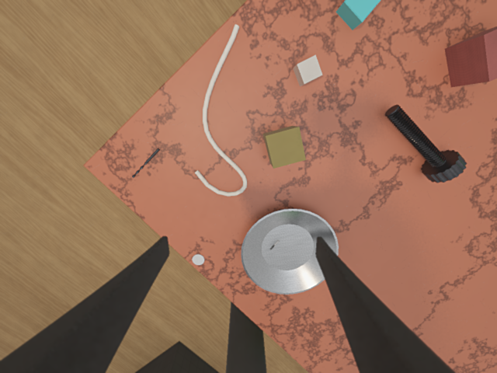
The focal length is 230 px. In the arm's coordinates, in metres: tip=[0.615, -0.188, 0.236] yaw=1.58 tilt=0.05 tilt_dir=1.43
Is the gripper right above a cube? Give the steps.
Cube: at (284, 146)
Where the gripper would land: (243, 175)
Offset right in the image ≈ 0.055 m
Offset up in the image ≈ 0.047 m
Image right, in the arm's axes = (cos(yaw), sin(yaw)) = (cos(1.58), sin(1.58)) = (-0.009, 1.000)
Image up, in the arm's axes = (-sin(yaw), cos(yaw)) = (-1.000, -0.009)
Move = offset right × image right + offset up × image up = 0.055 × (-0.009, 1.000) + 0.047 × (-1.000, -0.009) = (-0.047, 0.055) m
New position = tip + move = (0.615, -0.188) + (-0.047, 0.055) = (0.568, -0.133) m
Length of the move = √((-0.047)² + 0.055²) = 0.072 m
Lined up (within 0.02 m)? 0.072 ≥ 0.02, so no
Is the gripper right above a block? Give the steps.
Block: at (473, 59)
Where the gripper would land: (243, 175)
Offset right in the image ≈ 0.285 m
Offset up in the image ≈ 0.148 m
Image right, in the arm's axes = (cos(yaw), sin(yaw)) = (cos(1.58), sin(1.58)) = (-0.009, 1.000)
Image up, in the arm's axes = (-sin(yaw), cos(yaw)) = (-1.000, -0.009)
Move = offset right × image right + offset up × image up = 0.285 × (-0.009, 1.000) + 0.148 × (-1.000, -0.009) = (-0.151, 0.284) m
New position = tip + move = (0.615, -0.188) + (-0.151, 0.284) = (0.464, 0.096) m
Length of the move = √((-0.151)² + 0.284²) = 0.322 m
Lined up (within 0.02 m)? 0.322 ≥ 0.02, so no
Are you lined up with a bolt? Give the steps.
Bolt: at (437, 161)
Where the gripper would land: (243, 175)
Offset right in the image ≈ 0.274 m
Offset up in the image ≈ 0.021 m
Image right, in the arm's axes = (cos(yaw), sin(yaw)) = (cos(1.58), sin(1.58)) = (-0.009, 1.000)
Image up, in the arm's axes = (-sin(yaw), cos(yaw)) = (-1.000, -0.009)
Move = offset right × image right + offset up × image up = 0.274 × (-0.009, 1.000) + 0.021 × (-1.000, -0.009) = (-0.023, 0.274) m
New position = tip + move = (0.615, -0.188) + (-0.023, 0.274) = (0.592, 0.086) m
Length of the move = √((-0.023)² + 0.274²) = 0.275 m
Lined up (within 0.02 m)? 0.275 ≥ 0.02, so no
